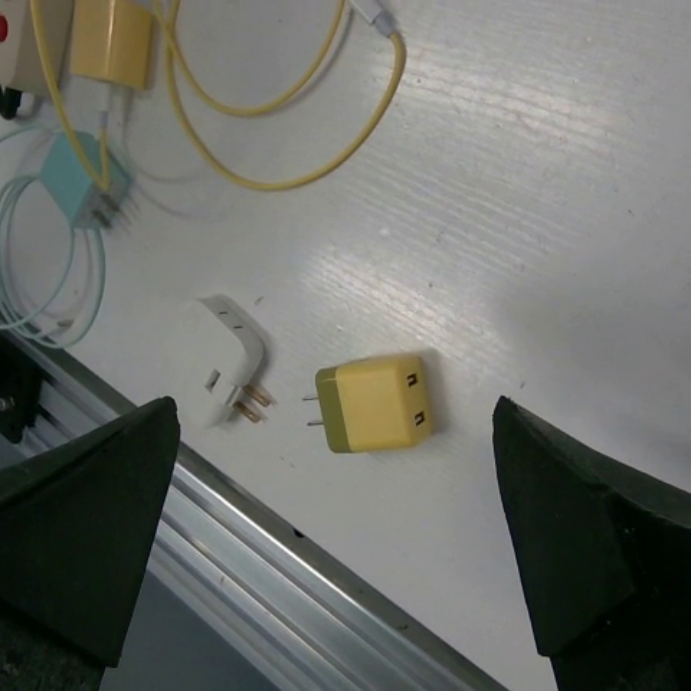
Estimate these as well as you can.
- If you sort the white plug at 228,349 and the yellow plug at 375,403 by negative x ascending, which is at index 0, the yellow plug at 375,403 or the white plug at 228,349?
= the yellow plug
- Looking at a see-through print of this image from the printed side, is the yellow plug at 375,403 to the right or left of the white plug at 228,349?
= right
